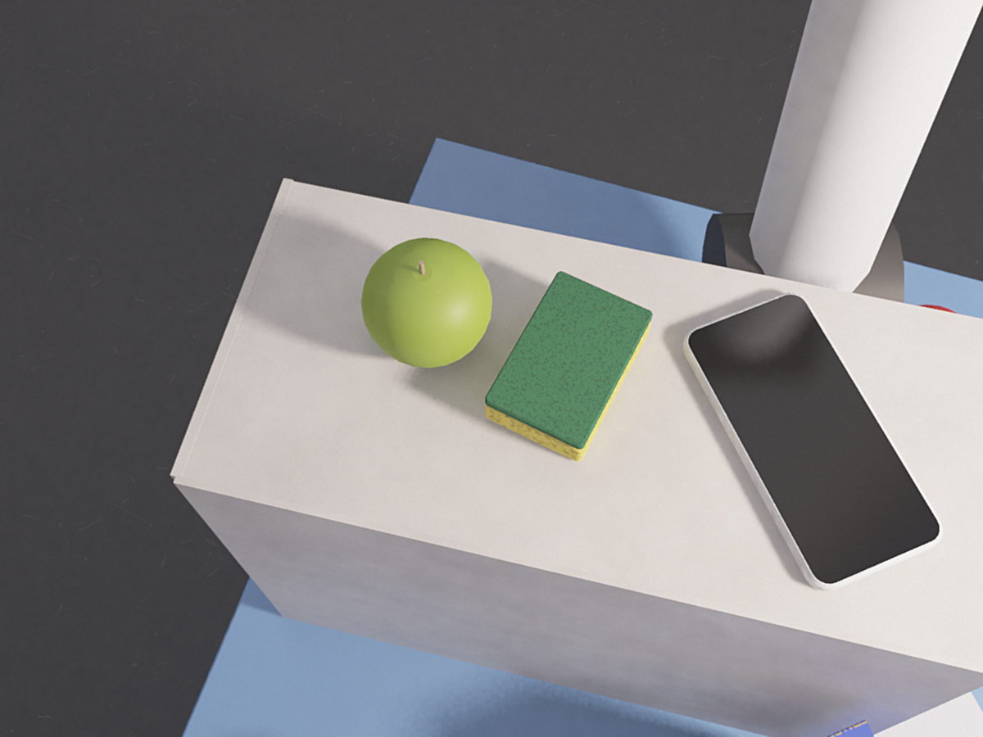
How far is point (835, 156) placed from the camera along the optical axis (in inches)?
25.01

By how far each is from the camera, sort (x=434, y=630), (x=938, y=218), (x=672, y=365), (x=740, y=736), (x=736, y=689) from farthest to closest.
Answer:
1. (x=938, y=218)
2. (x=740, y=736)
3. (x=434, y=630)
4. (x=736, y=689)
5. (x=672, y=365)

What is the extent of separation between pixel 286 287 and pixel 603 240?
43.9cm

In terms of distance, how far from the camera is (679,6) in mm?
2065

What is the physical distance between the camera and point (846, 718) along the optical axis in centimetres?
71.7

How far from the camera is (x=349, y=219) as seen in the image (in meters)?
0.663

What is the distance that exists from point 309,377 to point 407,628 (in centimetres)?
25.7

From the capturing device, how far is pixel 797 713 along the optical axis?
0.740m

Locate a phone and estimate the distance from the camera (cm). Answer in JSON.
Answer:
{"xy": [811, 442], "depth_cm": 59.1}

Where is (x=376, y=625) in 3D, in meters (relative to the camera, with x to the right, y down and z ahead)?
(-0.083, 0.185, 0.819)

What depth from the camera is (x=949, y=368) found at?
61.6 cm

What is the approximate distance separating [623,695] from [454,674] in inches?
5.07

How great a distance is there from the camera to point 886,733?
0.835 m

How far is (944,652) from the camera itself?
21.77 inches

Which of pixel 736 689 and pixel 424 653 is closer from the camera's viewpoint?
pixel 736 689

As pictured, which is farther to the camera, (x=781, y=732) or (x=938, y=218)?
(x=938, y=218)

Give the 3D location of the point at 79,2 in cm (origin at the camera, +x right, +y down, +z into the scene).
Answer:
(-75.7, -67.4, 209.3)

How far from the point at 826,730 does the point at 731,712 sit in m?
0.063
